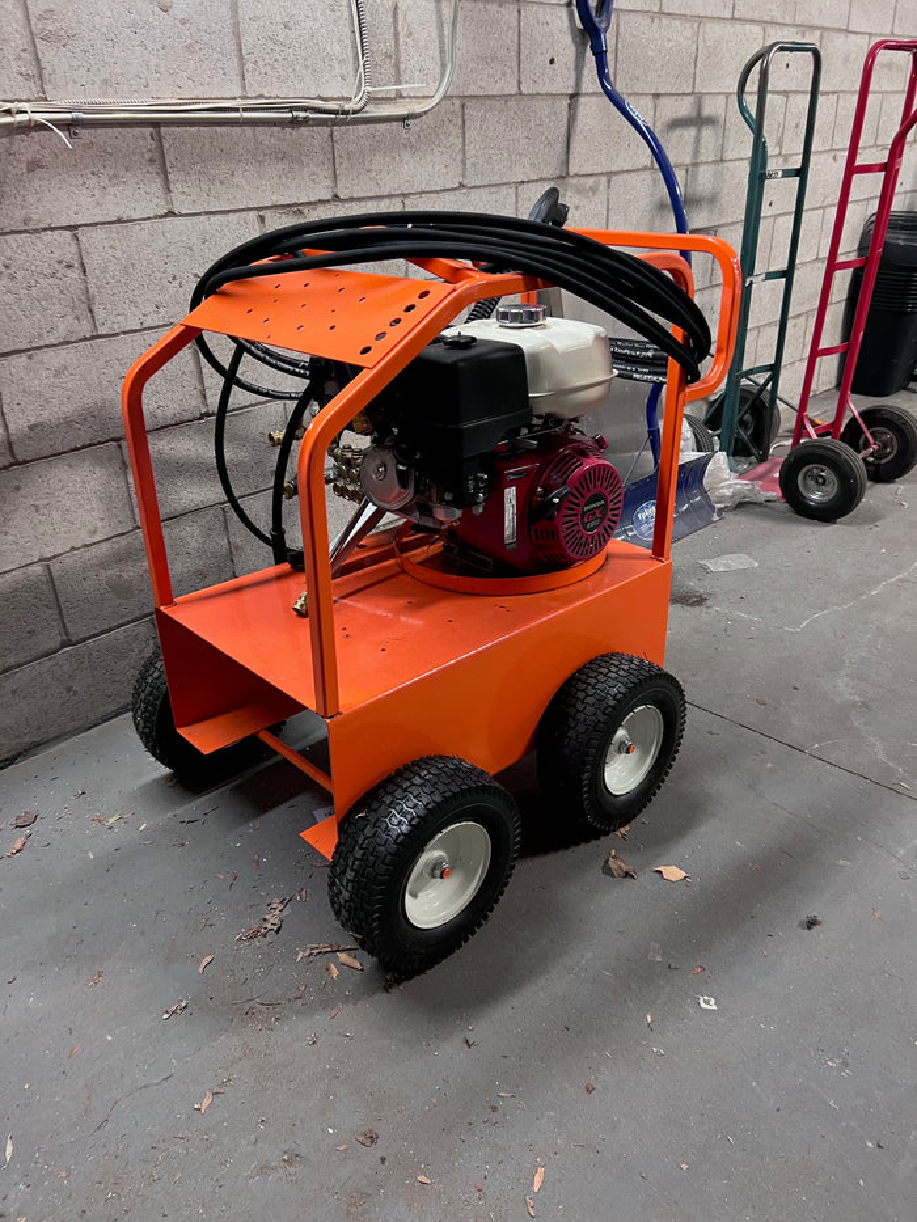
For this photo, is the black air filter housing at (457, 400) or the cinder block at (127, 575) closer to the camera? the black air filter housing
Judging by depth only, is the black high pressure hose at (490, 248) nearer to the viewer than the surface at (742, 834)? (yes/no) yes
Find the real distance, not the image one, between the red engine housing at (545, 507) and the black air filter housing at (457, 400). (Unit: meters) 0.30 m
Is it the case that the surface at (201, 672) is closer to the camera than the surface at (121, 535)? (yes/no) yes
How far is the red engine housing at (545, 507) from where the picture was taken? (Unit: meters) 1.78 m
